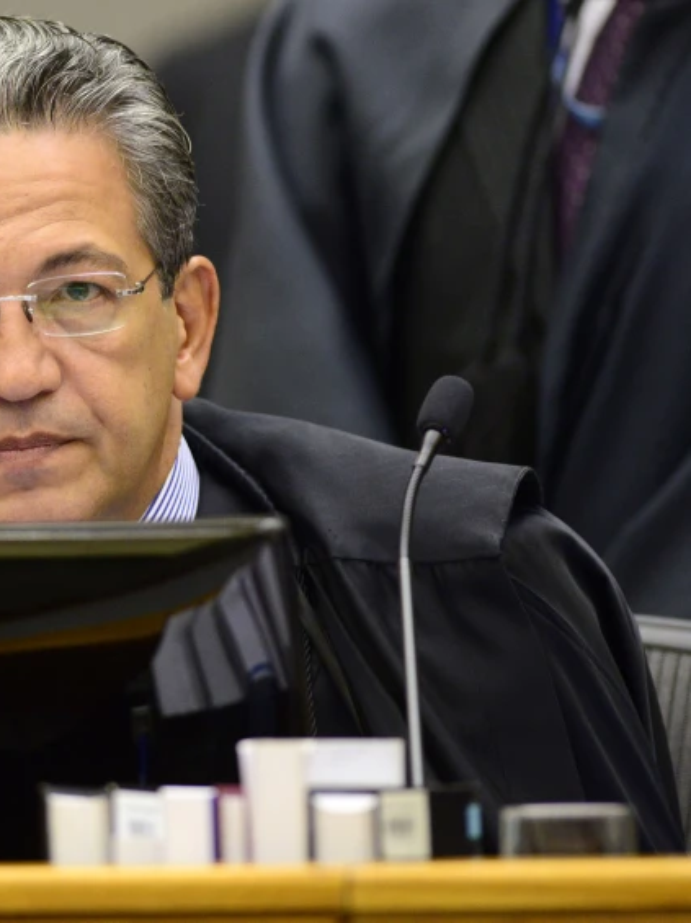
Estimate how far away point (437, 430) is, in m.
4.078
